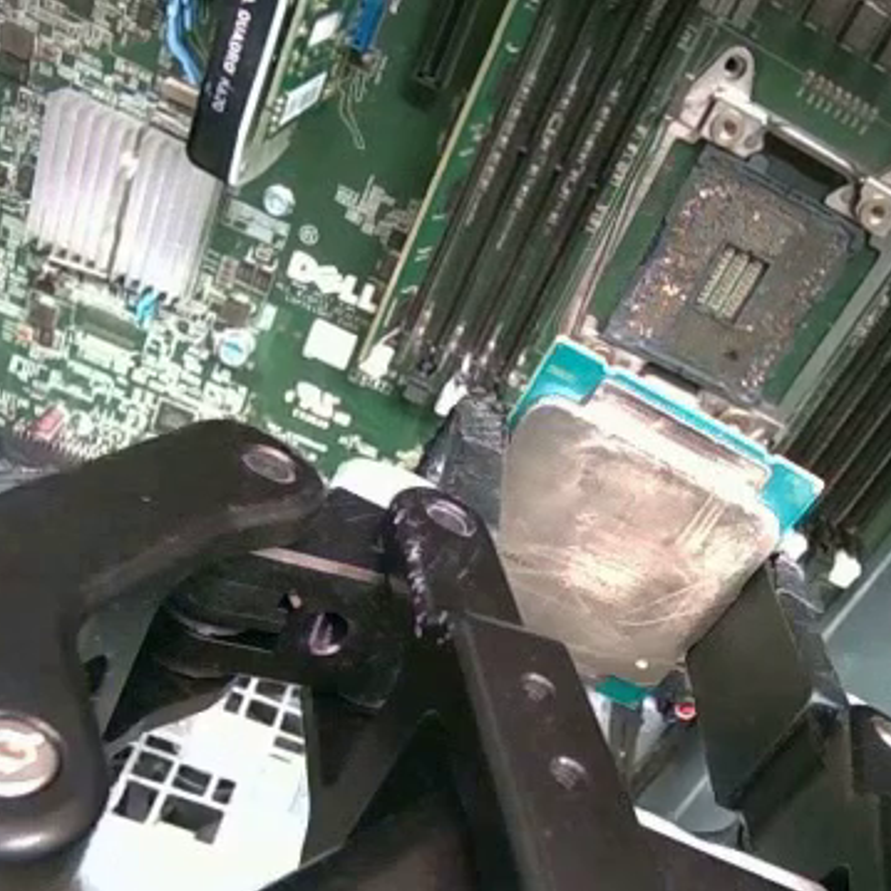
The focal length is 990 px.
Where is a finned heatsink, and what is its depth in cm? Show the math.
Position in the image: (122, 207)
Opposite edges: (93, 271), (142, 125)
Size in the image = √((142 - 93)² + (271 - 125)²) = 154 px
True size ≈ 4.2 cm
Distance = focal length × true size / size in the image = 990 × 4.2 / 154 = 27.0 cm
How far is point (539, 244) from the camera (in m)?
0.27
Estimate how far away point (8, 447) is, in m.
0.31
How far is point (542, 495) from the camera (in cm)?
13.9
